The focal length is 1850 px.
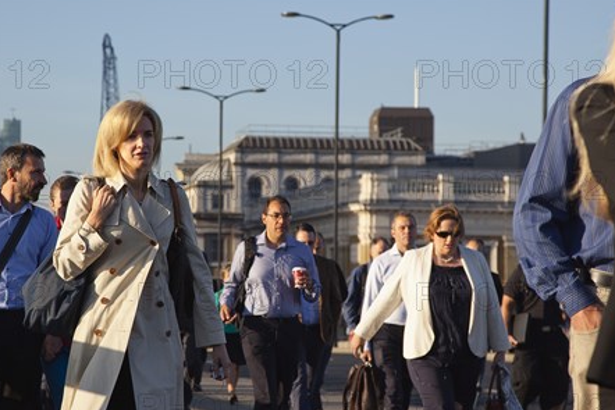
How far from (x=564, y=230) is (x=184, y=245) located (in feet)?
6.40

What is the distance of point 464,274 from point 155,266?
4.56m

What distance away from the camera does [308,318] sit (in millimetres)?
17384

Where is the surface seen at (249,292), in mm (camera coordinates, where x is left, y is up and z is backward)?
(445, -676, -14246)

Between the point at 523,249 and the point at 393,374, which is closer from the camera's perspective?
the point at 523,249

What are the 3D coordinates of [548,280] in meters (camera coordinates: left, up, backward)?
(-0.86, -0.27, -6.60)

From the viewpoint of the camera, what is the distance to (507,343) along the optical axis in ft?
39.6

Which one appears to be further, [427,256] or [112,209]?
[427,256]

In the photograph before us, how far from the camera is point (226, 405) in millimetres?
21448

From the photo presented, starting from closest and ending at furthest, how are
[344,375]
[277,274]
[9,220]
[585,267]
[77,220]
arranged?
[585,267], [77,220], [9,220], [277,274], [344,375]

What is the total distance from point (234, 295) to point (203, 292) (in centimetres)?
639

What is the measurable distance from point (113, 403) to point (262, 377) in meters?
5.67

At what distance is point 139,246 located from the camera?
7858 mm

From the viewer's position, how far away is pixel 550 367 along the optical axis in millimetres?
16935

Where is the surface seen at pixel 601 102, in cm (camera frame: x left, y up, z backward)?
(-65, 23, -413)

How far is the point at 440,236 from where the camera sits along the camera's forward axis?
1220 centimetres

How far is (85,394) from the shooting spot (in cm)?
772

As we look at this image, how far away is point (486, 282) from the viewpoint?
39.6 ft

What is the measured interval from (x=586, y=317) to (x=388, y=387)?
8947mm

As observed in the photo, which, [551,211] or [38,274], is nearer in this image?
[551,211]

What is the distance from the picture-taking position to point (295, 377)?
14316 millimetres

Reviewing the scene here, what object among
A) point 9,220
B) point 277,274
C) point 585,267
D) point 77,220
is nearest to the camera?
point 585,267

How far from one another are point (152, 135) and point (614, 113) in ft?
13.2
